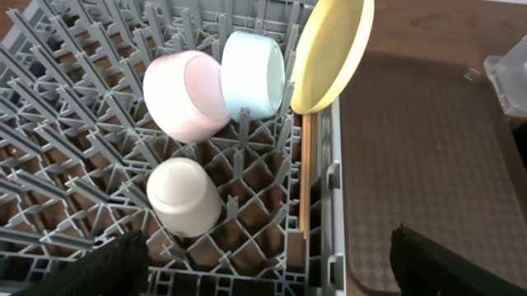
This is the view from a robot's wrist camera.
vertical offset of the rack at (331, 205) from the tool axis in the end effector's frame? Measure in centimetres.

Move 11.3 cm down.

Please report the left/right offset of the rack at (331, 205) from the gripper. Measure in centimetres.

7.3 cm right, approximately.

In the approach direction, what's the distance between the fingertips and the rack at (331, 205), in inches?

Approximately 6.5 in.

